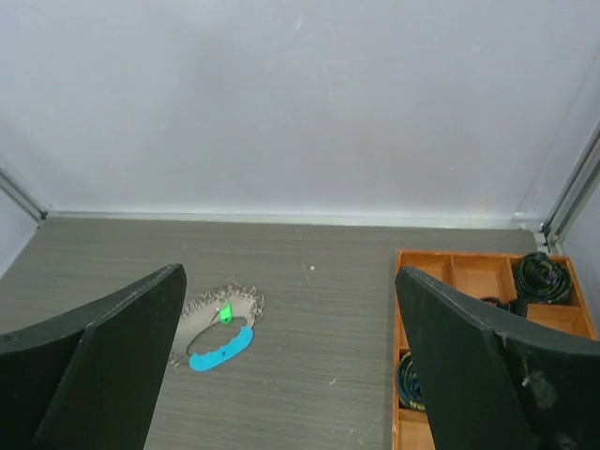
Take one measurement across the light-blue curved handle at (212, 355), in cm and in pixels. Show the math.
Real size ≈ 11.6 cm
Endpoints: (190, 368), (253, 333)
Apparent size = √((253 − 190)² + (368 − 333)²) = 72 px
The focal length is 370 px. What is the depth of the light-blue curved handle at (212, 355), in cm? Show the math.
Depth = focal length × real size / apparent size = 370 × 11.6 / 72 = 59.6 cm
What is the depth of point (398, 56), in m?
0.506
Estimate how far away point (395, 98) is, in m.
0.555
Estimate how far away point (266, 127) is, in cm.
63.6
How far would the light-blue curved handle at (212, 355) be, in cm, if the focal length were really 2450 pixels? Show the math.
Depth = focal length × real size / apparent size = 2450 × 11.6 / 72 = 394.7 cm
